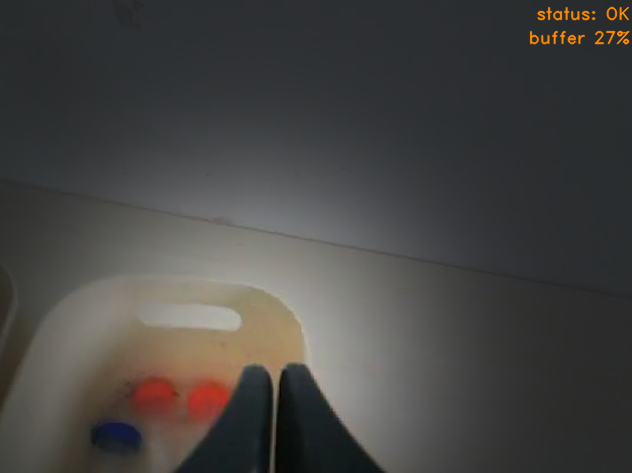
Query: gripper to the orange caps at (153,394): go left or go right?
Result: left
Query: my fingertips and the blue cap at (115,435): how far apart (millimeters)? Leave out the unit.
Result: 371
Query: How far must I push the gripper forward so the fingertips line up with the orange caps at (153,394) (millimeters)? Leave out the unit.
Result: 310
